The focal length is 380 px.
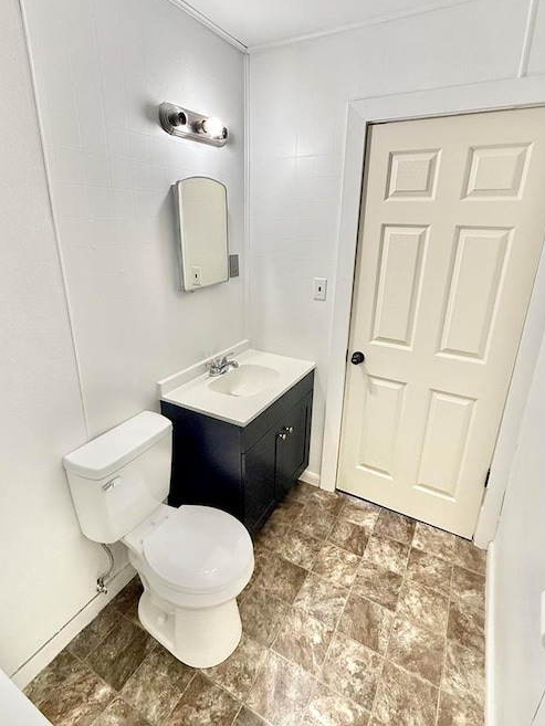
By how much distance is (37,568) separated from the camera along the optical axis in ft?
4.30

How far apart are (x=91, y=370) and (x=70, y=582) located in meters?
0.79

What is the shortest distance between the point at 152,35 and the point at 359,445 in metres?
2.02

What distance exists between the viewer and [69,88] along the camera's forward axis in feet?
3.59

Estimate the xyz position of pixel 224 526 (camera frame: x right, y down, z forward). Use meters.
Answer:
(-0.18, 0.61, 1.49)

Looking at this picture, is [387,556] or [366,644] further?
[387,556]

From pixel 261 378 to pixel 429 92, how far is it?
1.44 metres

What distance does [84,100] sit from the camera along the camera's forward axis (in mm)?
1141

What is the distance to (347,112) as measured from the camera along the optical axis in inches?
62.7

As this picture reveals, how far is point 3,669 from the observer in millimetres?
1277

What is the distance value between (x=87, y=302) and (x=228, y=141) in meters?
1.04

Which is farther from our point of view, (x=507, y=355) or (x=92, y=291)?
(x=507, y=355)

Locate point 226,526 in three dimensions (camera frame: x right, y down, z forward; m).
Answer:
(-0.18, 0.61, 1.49)

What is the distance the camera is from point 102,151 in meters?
1.22

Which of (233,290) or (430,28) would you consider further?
(233,290)

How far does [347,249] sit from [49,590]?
179 centimetres

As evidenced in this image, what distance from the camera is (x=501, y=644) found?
131 centimetres

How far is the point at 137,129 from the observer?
51.8 inches

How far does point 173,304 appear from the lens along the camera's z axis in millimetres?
1641

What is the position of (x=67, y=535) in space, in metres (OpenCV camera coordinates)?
(-0.73, 0.61, 1.40)

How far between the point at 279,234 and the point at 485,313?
1.02 m
